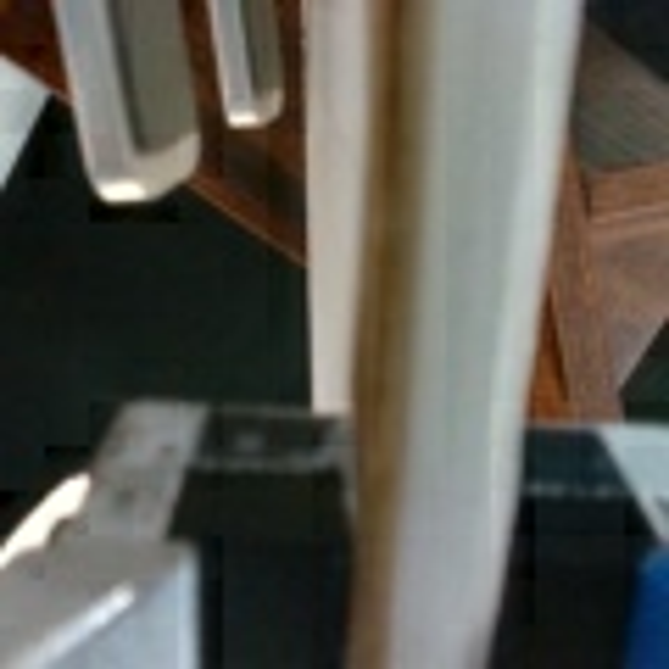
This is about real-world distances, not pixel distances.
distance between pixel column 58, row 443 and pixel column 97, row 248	13.9 centimeters
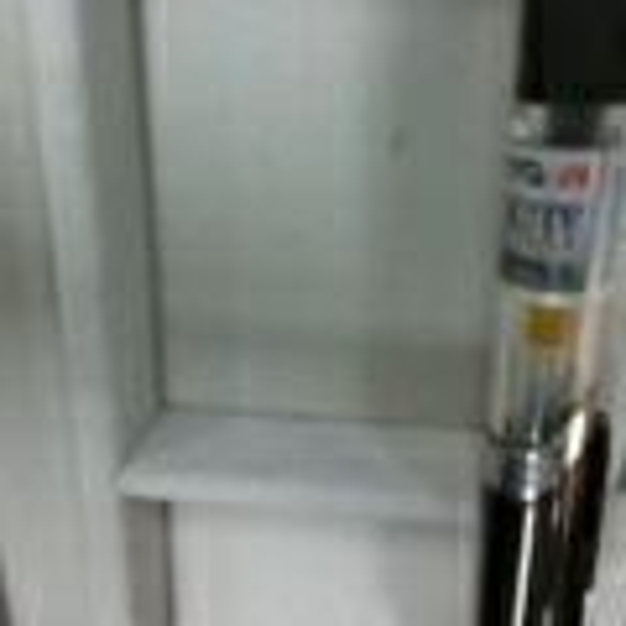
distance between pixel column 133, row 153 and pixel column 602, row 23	5.9 centimeters
